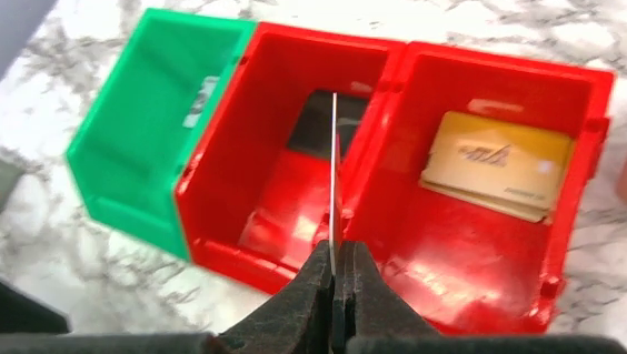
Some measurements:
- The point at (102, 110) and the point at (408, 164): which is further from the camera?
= point at (102, 110)
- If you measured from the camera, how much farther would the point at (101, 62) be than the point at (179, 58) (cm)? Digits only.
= 11.3
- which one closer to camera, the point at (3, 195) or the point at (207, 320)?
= point at (207, 320)
